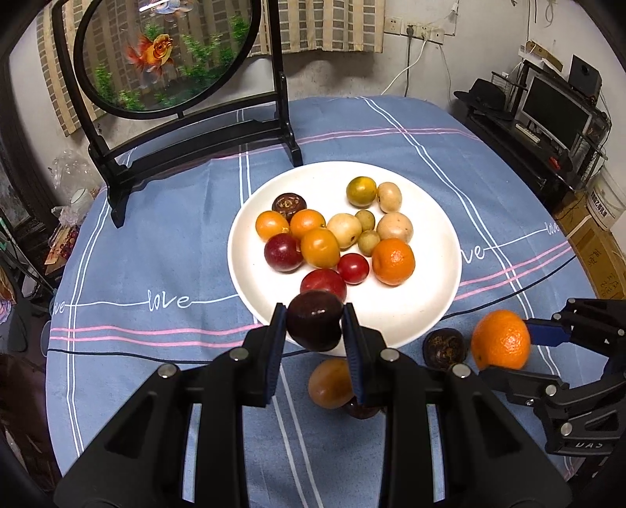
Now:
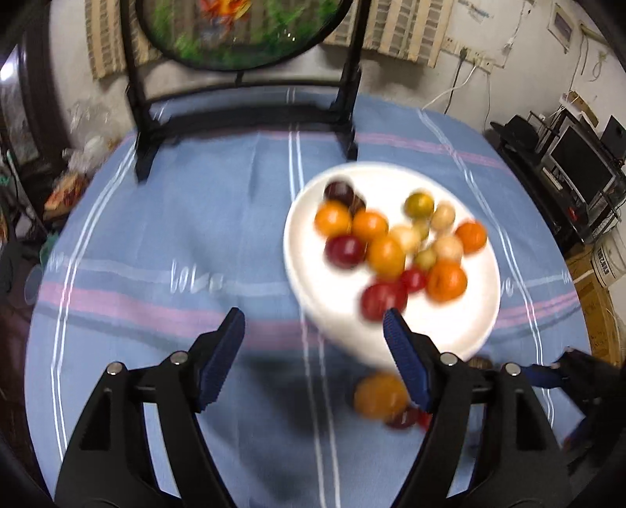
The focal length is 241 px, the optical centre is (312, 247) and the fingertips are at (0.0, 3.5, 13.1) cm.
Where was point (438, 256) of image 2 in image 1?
[382, 236]
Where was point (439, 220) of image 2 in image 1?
[387, 200]
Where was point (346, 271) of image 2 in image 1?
[291, 269]
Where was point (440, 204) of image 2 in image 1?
[382, 186]
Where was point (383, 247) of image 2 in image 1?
[313, 241]
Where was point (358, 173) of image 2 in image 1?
[299, 174]
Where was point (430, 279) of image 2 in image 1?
[374, 261]
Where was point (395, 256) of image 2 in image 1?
[327, 247]
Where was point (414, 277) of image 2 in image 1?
[351, 263]
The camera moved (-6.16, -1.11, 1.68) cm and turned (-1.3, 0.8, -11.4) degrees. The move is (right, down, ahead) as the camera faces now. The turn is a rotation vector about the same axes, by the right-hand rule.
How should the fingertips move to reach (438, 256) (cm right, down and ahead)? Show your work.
In image 1: (382, 236)
Lens distortion: too large to triangulate
Estimated depth ≈ 23.9 cm
Right of the camera ≈ 13.9 cm
Down from the camera ≈ 1.0 cm
From the fingertips = (right, down, depth) - fingertips = (13.9, 1.0, 23.9) - (0.0, 3.5, 13.1) = (13.9, -2.5, 10.8) cm
If I closed now, would that point be between the fingertips? no
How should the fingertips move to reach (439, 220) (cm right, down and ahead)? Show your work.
In image 1: (387, 200)
Lens distortion: too large to triangulate
Estimated depth ≈ 26.2 cm
Right of the camera ≈ 15.5 cm
Down from the camera ≈ -3.3 cm
From the fingertips = (right, down, depth) - fingertips = (15.5, -3.3, 26.2) - (0.0, 3.5, 13.1) = (15.5, -6.8, 13.1) cm
If I closed now, would that point be between the fingertips? no
